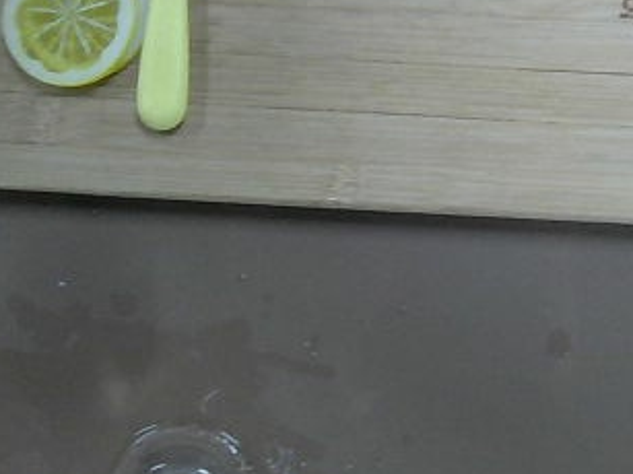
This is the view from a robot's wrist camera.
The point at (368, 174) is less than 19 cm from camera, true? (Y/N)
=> N
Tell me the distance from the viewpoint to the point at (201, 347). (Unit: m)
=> 0.440
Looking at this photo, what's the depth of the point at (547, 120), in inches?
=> 15.8
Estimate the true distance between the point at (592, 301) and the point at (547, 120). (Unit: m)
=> 0.084
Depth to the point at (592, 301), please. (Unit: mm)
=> 415
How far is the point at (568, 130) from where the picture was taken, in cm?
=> 40.0
